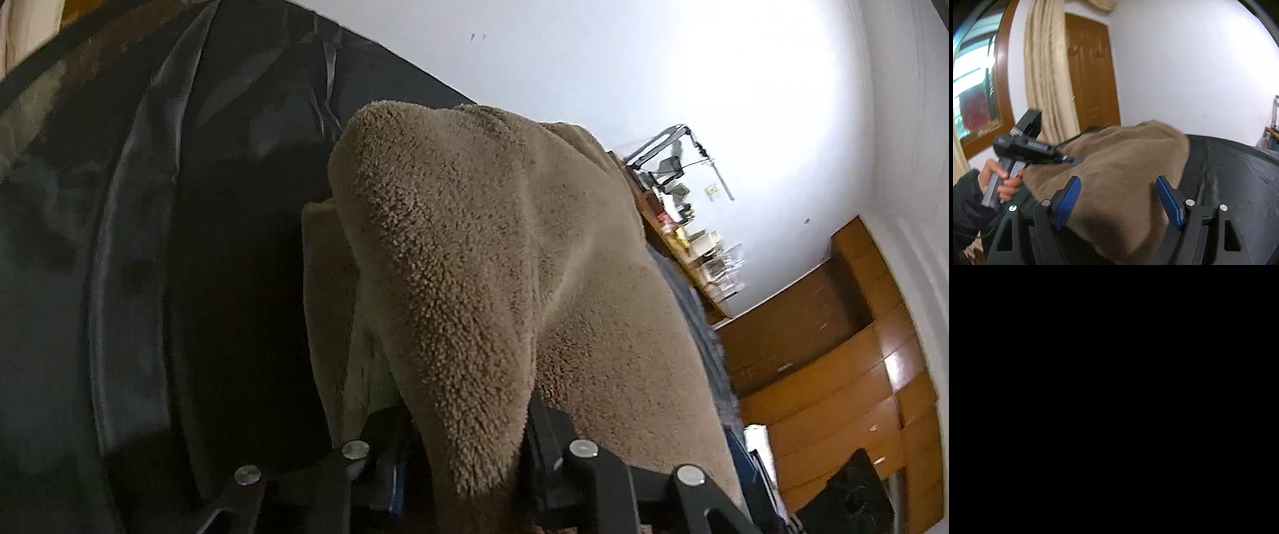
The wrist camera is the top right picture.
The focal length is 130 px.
Input: Tell me the distance from the viewpoint to the point at [1069, 207].
Options: 8.6 centimetres | 18.2 centimetres
Output: 8.6 centimetres
Input: What's the depth to the curtain at [1044, 71]?
Options: 7.5 centimetres | 16.1 centimetres | 73.5 centimetres | 34.4 centimetres
Output: 73.5 centimetres
Input: What is the range offset of the point at [1144, 101] behind the point at [1204, 108]?
Options: 43.2 centimetres | 94.5 centimetres | 19.7 centimetres | 207.0 centimetres
Output: 43.2 centimetres
Input: How far off is the point at [1189, 59] from whoever took this picture?
Options: 98.5 centimetres | 161.2 centimetres | 60.2 centimetres | 263.9 centimetres
Output: 98.5 centimetres
Input: Which of the point at [1028, 95] and the point at [1207, 209] is the camera farther from?
Options: the point at [1207, 209] | the point at [1028, 95]
Output: the point at [1028, 95]
Input: Length of the straight line joining the curtain at [1044, 71] and the point at [1144, 101]?
Options: 194.6 centimetres | 124.3 centimetres | 79.4 centimetres
Output: 124.3 centimetres
Input: Kindly provide the distance between the point at [1207, 209] and the point at [1189, 59].
Options: 279.6 centimetres | 154.6 centimetres | 505.8 centimetres
Output: 154.6 centimetres
